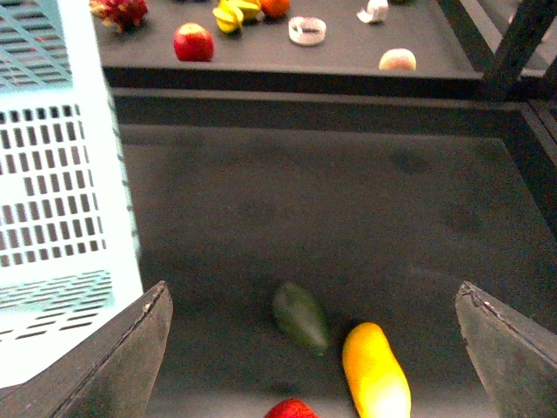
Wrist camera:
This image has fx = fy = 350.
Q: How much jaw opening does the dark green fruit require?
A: 5.3 centimeters
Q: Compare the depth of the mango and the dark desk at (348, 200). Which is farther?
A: The dark desk
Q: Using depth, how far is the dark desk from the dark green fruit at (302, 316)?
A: 23.2 centimeters
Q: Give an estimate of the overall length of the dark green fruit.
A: 8.5 centimeters
